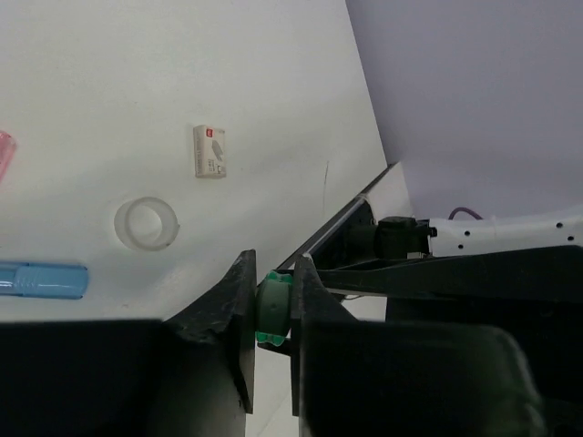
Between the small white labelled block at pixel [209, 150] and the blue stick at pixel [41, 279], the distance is 19cm.
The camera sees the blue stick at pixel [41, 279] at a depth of 26cm.
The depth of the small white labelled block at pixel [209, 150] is 38cm.
